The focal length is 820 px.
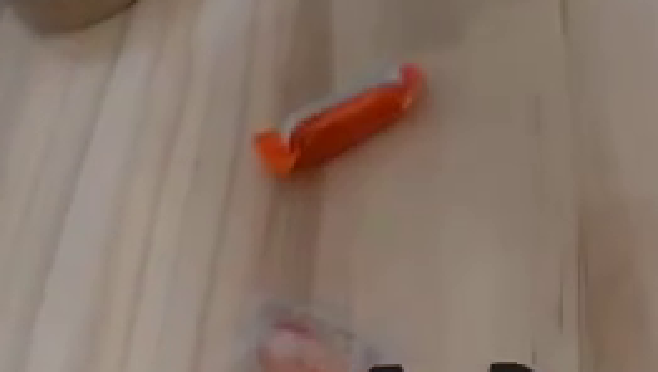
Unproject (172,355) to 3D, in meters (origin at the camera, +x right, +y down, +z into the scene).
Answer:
(-0.068, 0.074, 0.350)

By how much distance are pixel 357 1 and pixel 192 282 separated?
176 mm

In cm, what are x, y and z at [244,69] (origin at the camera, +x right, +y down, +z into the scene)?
(-4.4, -6.1, 44.2)

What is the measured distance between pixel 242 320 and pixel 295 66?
0.477 ft

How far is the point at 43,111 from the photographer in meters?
0.49

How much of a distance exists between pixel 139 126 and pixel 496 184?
205 millimetres

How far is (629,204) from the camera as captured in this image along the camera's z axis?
1.022ft

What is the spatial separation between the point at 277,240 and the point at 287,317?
46 mm

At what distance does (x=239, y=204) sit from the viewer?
387 millimetres

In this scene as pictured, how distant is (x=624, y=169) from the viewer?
32.2cm

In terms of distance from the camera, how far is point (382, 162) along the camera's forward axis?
1.211 feet

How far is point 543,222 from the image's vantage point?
1.052 ft

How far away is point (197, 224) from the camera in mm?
389

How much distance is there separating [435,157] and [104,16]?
259 millimetres

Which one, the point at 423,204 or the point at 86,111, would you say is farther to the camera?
the point at 86,111

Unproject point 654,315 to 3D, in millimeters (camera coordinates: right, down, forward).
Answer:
(116, 46, 282)

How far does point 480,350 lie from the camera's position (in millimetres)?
298

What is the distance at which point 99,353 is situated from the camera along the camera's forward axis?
0.37m

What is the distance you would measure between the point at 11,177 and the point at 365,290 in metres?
0.24
